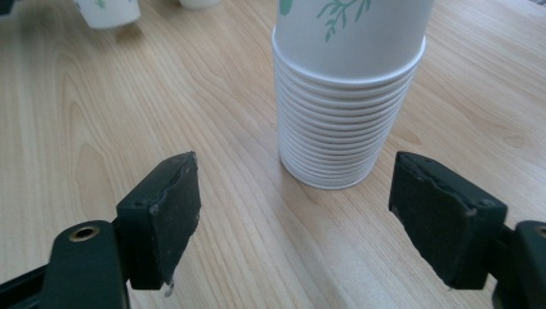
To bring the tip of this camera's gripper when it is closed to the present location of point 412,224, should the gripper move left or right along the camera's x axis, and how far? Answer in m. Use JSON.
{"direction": "right", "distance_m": 0.035}

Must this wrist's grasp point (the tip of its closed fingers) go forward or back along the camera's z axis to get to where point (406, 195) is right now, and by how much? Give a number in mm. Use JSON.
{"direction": "back", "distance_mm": 23}

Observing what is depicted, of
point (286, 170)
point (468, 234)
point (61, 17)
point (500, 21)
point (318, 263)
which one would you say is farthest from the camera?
point (61, 17)

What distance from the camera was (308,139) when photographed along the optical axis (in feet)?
0.51

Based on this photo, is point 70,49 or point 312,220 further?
point 70,49

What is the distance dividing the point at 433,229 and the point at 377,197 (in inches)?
4.51

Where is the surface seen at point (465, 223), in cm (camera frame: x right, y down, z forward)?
(4.5, 1.6, 6.5)

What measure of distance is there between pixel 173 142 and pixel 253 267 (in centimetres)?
11.9

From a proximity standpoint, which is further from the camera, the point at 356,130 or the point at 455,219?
the point at 356,130

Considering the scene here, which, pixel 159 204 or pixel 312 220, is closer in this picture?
pixel 159 204

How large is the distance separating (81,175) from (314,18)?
0.678 ft

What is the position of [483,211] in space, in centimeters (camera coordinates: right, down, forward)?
(4.8, 1.3, 6.3)

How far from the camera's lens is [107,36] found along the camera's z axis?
32.0cm

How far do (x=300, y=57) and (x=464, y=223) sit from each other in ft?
0.28

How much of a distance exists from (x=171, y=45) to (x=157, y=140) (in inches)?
5.14

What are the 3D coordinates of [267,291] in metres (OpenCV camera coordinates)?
(-0.003, 0.079, 0.160)

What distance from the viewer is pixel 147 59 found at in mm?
290

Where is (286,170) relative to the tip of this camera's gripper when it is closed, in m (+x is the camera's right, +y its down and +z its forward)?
(0.001, 0.005, 0.092)

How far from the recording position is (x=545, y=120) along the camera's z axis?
216 millimetres

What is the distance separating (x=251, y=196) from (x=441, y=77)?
0.655 feet

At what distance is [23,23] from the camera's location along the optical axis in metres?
0.34

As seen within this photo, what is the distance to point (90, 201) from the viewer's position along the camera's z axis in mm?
200

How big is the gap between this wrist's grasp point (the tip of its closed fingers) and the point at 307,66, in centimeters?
4.5

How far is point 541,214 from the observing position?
175 millimetres

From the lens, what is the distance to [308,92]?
0.13 m

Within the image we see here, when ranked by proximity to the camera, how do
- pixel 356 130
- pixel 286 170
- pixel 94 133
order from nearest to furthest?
pixel 356 130 → pixel 286 170 → pixel 94 133

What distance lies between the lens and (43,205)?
0.20m
